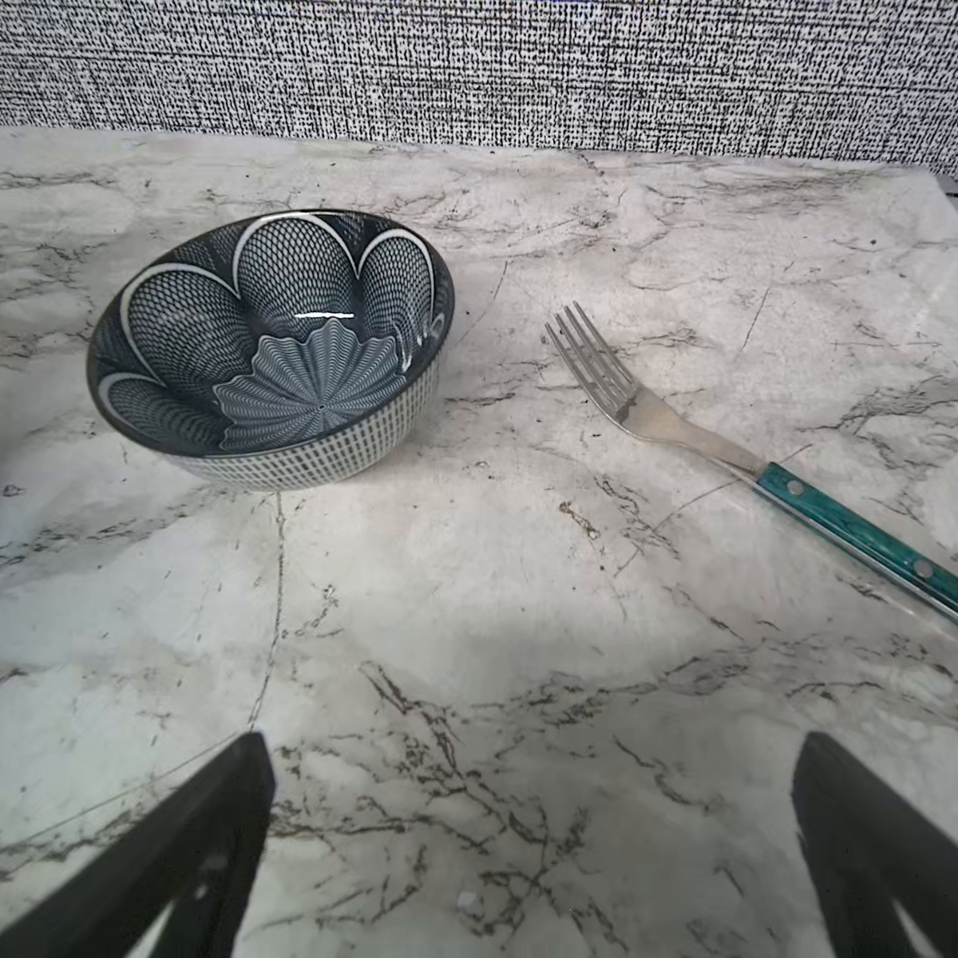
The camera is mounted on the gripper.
Question: What's the distance from the claw tips to the dark patterned bowl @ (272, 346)?
Options: 19.2 cm | 9.6 cm
Answer: 19.2 cm

Question: What's the distance from the claw tips to the teal-handled fork?
Options: 15.1 cm | 8.8 cm
Answer: 15.1 cm

